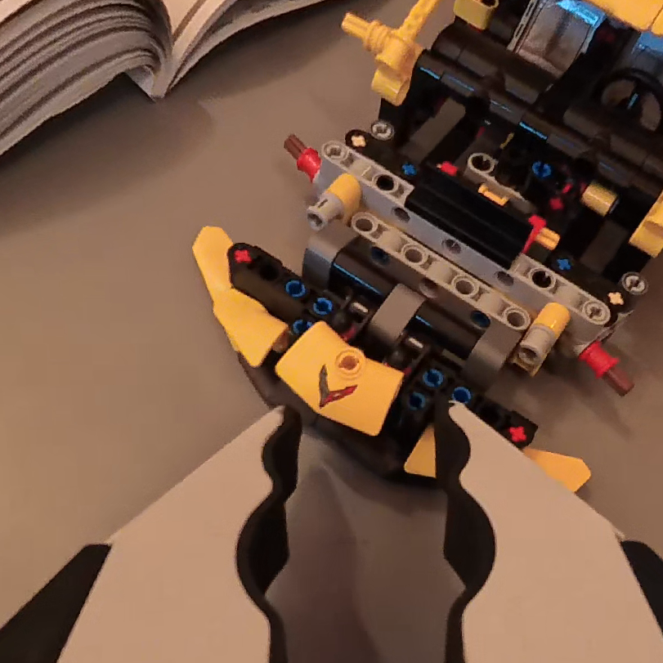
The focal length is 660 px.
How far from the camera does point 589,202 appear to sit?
0.555 ft

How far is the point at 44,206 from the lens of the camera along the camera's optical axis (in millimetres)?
205

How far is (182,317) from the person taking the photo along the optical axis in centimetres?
18.7

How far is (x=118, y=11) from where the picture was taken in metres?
0.20

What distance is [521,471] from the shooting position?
10.5 cm

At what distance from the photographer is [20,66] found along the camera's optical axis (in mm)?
193

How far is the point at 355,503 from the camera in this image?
0.526ft

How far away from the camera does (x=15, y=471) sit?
15.9 centimetres

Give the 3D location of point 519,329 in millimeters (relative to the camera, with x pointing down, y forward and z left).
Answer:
(2, 156, -45)

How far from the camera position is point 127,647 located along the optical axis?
0.239 feet
